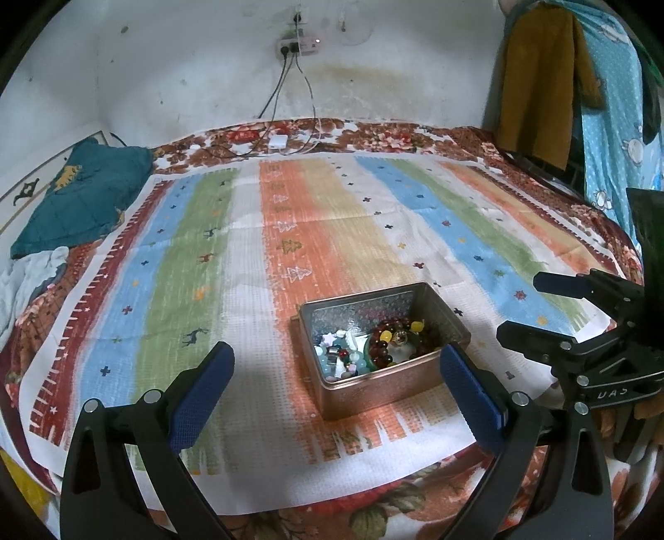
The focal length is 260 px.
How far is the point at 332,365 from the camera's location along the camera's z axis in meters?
0.25

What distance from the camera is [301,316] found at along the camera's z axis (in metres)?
0.23

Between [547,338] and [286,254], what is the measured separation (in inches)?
14.20

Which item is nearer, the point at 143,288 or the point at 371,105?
the point at 143,288

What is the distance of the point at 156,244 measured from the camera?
1.330ft

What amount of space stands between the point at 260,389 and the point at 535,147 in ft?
4.47

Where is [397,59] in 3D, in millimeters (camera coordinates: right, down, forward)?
(289, -1015, 861)

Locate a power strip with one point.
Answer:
[304, 46]

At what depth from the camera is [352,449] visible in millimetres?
186

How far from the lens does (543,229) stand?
0.55 metres

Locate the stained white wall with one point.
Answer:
(187, 75)

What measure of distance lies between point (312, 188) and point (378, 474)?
58.4cm

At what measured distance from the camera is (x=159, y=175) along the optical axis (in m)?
0.67

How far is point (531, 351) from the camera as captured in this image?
0.11 meters

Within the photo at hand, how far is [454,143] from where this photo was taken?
1022mm

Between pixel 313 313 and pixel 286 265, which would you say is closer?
pixel 313 313

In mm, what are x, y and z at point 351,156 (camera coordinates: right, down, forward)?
(52, -406, 814)

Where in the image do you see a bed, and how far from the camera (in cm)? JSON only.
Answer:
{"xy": [374, 137], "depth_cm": 95.9}

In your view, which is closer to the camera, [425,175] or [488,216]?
[488,216]

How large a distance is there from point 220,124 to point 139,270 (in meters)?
0.88

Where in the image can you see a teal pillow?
(83,195)
